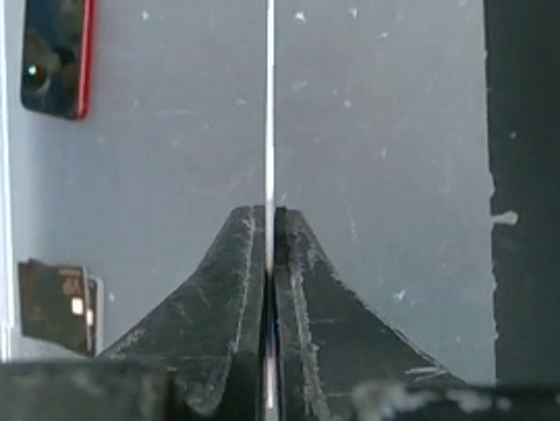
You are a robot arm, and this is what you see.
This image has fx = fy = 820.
<question>Compute the depth of pixel x=330, y=332 in camera coordinates. [inches] Just the number.</question>
<answer>3.5</answer>
<question>In this picture, how far from the camera is pixel x=403, y=324 in inches? Just the number.</question>
<answer>14.6</answer>
<question>does pixel x=59, y=52 sit further than 14 in away from the lens</question>
<answer>yes</answer>
<question>In this image, which is closer: pixel x=73, y=175 or pixel x=262, y=11?</question>
<answer>pixel x=262, y=11</answer>
<question>hey which is further back, pixel x=324, y=210 or pixel x=131, y=181</question>
<answer>pixel x=131, y=181</answer>
